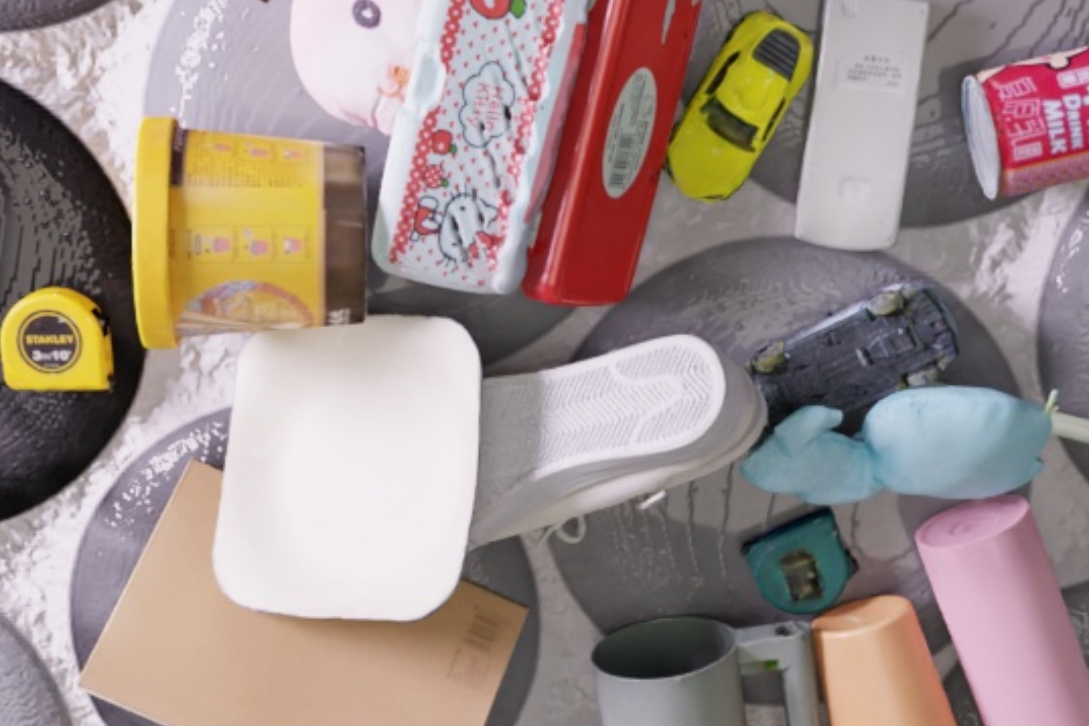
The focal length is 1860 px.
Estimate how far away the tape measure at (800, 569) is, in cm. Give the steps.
Opposite edges: (757, 587), (848, 545)
Real size: about 5.7 cm
Size in pixels = sqrt((848 - 757)^2 + (587 - 545)^2) = 100 px
Distance from the camera = focal length * real size / size in pixels = 1860 * 5.7 / 100 = 106.0 cm
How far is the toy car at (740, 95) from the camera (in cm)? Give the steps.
Opposite edges: (789, 21), (683, 194)
Real size: about 10.6 cm
Size in pixels = sqrt((789 - 683)^2 + (194 - 21)^2) = 203 px
Distance from the camera = focal length * real size / size in pixels = 1860 * 10.6 / 203 = 97.1 cm
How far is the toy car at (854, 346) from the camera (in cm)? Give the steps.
Opposite edges: (766, 406), (951, 316)
Real size: about 11.2 cm
Size in pixels = sqrt((951 - 766)^2 + (406 - 316)^2) = 206 px
Distance from the camera = focal length * real size / size in pixels = 1860 * 11.2 / 206 = 101.1 cm
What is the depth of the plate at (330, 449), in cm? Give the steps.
Opposite edges: (369, 315), (369, 622)
Real size: about 16.4 cm
Size in pixels = 622 - 315 = 307 px
Distance from the camera = focal length * real size / size in pixels = 1860 * 16.4 / 307 = 99.4 cm
